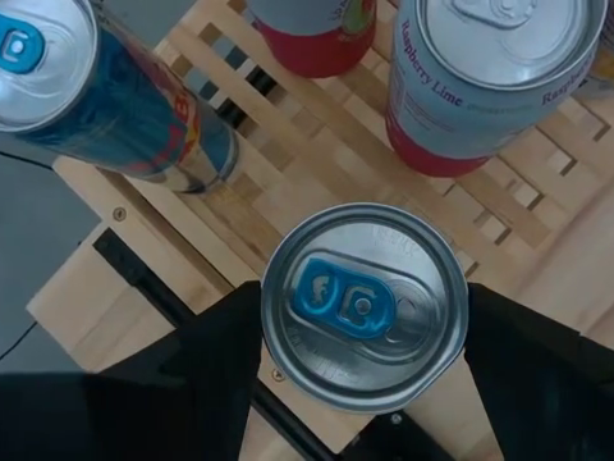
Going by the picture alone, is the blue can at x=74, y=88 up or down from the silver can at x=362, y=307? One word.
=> up
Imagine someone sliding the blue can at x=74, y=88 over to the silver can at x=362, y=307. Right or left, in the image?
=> right
